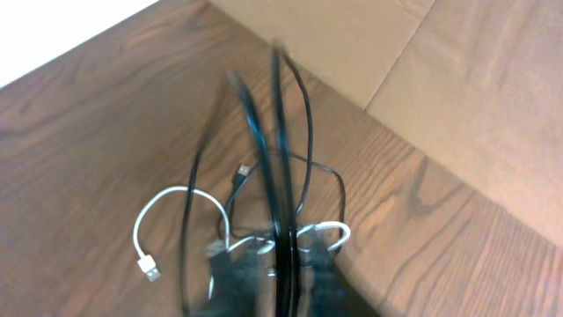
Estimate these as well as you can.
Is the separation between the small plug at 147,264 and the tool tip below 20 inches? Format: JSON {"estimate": true}
